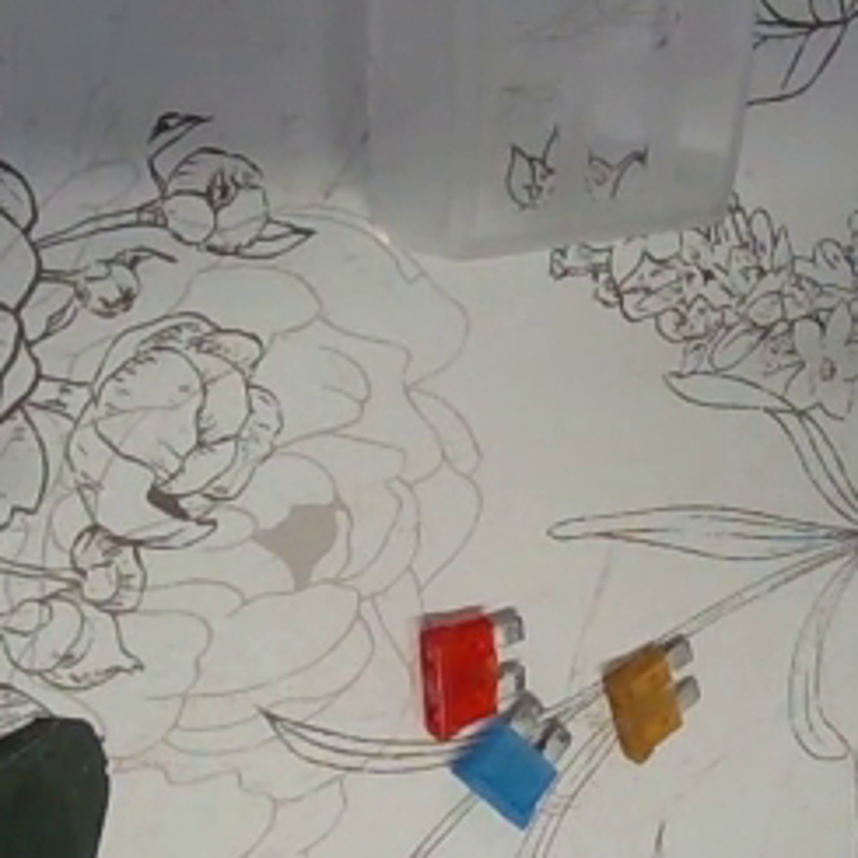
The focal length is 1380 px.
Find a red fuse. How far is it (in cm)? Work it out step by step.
Pixel: (467, 674)
Edge pixels: (471, 611), (471, 726)
Apparent size = 726 - 611 = 115 px
Real size: about 2.0 cm
Distance from the camera = focal length * real size / apparent size = 1380 * 2.0 / 115 = 24.0 cm
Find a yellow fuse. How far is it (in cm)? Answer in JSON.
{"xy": [646, 684], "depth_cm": 25.1}
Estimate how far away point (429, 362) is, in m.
0.205
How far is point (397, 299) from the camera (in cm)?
19.9
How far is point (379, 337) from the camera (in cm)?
19.9
